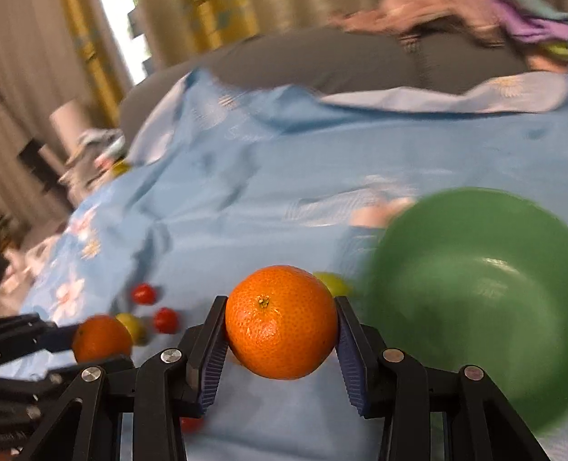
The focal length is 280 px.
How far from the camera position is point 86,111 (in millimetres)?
944

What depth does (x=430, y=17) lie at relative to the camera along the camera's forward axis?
1.186 feet

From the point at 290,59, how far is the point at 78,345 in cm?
57.5

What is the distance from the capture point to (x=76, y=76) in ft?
2.910

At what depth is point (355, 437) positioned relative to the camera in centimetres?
13.6

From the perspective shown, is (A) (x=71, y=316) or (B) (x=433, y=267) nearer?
(B) (x=433, y=267)

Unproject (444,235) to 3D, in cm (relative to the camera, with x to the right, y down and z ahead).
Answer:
(14.3, 0.4, 22.1)

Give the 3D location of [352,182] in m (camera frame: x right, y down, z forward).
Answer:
(0.094, -0.065, 0.370)

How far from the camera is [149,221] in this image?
14.54 inches

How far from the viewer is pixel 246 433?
0.577 ft

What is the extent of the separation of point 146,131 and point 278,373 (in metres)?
0.670

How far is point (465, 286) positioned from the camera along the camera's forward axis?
213 mm

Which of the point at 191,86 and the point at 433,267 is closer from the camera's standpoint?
the point at 433,267

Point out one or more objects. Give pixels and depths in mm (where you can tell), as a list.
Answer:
- green bowl (506, 282): 198 mm
- window (111, 5)

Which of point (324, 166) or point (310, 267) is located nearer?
point (310, 267)

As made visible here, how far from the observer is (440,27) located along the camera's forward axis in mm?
392

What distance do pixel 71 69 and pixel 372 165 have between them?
54.61 inches

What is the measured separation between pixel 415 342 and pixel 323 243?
0.144m
